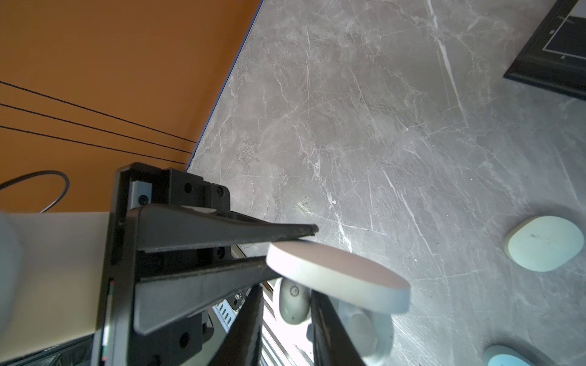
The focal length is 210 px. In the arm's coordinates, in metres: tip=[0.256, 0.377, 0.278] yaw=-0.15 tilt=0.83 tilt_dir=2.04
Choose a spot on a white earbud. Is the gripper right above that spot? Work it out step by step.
White earbud: at (293, 304)
Going straight down, the gripper lands at: (295, 287)
Gap right in the picture: about -0.002 m
Gap up in the picture: about -0.008 m
Picture right, in the arm's axes = (cos(yaw), sin(yaw)) = (cos(-0.15), sin(-0.15)) = (0.989, -0.149)
Picture up, in the arm's axes = (-sin(yaw), cos(yaw)) = (0.149, 0.989)
Move = gap right * picture right + gap up * picture up = -0.002 * (0.989, -0.149) + (-0.008) * (0.149, 0.989) = (-0.003, -0.008) m
Target = tip + move = (0.256, 0.377) + (-0.003, -0.008) = (0.253, 0.369) m
Length of the move = sqrt((-0.003)^2 + (-0.008)^2) = 0.009 m
Lined up (within 0.02 m)? 0.009 < 0.02, so yes
